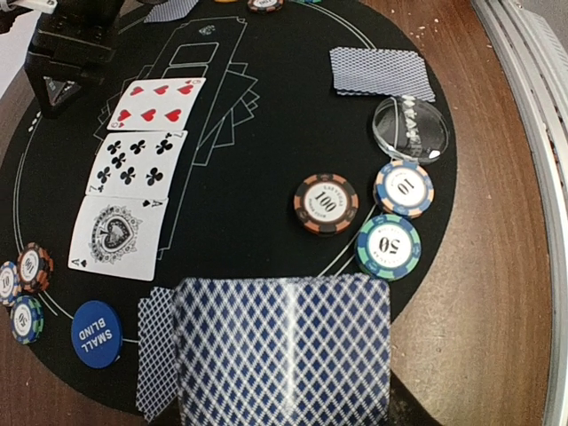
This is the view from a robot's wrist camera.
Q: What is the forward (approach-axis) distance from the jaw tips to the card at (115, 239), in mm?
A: Close to 107 millimeters.
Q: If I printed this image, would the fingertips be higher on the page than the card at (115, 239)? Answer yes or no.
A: No.
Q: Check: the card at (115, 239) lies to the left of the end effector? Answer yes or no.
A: Yes.
